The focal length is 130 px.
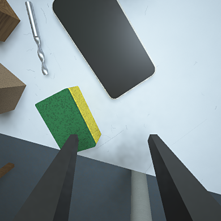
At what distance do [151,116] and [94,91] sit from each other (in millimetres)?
97

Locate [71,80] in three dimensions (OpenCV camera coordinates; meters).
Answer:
(-0.064, -0.047, 0.204)

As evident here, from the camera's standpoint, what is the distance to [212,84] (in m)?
0.177

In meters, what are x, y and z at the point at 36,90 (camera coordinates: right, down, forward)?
(-0.132, -0.034, 0.218)

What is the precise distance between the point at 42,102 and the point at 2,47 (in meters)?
0.127

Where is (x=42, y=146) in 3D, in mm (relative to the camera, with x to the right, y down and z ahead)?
(-638, 338, 1118)

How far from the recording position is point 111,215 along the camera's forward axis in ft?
3.979

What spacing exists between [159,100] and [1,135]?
1527 mm

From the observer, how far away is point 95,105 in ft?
0.684

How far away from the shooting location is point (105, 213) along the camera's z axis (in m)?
1.218

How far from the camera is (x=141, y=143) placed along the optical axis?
21.4 centimetres

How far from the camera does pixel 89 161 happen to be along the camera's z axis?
3.533 ft

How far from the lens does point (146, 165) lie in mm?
223

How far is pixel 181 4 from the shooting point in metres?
0.161

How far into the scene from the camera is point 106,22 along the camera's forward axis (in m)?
0.169
